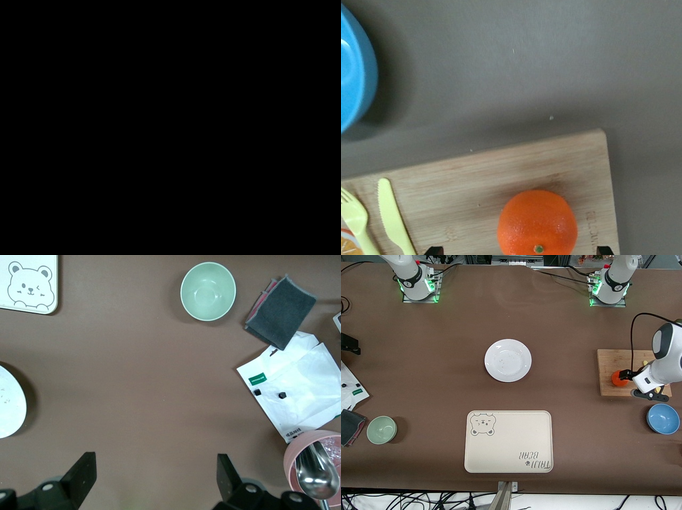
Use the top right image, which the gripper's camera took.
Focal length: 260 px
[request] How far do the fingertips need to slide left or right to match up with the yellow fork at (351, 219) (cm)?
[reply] I'd say 18 cm left.
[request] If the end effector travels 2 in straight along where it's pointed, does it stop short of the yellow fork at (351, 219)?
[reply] Yes
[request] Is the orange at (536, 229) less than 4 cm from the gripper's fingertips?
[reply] No
